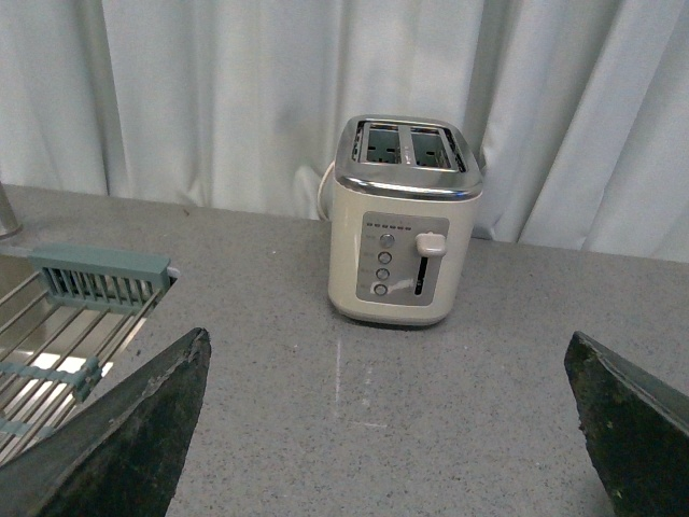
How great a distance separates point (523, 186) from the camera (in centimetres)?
63.8

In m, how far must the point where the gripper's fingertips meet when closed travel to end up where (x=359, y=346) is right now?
0.376

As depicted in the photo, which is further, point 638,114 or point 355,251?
point 638,114

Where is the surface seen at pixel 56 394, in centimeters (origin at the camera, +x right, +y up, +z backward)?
(-31.6, -14.2, -46.8)

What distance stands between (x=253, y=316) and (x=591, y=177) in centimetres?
49.8

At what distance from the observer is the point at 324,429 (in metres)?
0.383

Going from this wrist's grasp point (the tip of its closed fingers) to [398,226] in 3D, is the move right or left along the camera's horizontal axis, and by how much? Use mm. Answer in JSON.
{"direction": "right", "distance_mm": 42}

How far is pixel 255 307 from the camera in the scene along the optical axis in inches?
20.24

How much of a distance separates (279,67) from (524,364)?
0.484 m

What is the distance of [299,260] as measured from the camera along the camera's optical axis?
1.982 ft

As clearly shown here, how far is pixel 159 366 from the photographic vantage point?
8.1 centimetres

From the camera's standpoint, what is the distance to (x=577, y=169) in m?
0.594

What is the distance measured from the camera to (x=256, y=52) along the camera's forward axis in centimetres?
58.1

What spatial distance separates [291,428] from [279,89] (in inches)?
17.52

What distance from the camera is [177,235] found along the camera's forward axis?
643mm

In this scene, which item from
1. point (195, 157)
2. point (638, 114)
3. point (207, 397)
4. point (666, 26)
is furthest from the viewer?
point (195, 157)

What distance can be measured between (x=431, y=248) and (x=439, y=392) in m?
0.146

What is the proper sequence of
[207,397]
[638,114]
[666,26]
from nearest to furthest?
[207,397]
[666,26]
[638,114]

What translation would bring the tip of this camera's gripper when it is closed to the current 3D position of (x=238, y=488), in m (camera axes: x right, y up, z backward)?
(-0.093, -0.157, -0.233)

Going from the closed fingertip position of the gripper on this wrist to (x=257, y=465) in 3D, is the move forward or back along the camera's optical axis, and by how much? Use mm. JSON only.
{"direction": "forward", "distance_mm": 248}

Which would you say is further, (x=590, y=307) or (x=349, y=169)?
(x=590, y=307)

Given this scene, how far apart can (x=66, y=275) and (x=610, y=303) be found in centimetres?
74.4

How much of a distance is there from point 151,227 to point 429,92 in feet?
1.492

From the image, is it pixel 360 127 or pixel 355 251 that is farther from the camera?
pixel 360 127

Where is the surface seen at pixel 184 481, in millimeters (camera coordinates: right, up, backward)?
(-126, -171, -336)

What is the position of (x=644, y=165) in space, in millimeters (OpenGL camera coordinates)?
(421, 140, -598)

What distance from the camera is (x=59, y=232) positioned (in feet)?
2.089
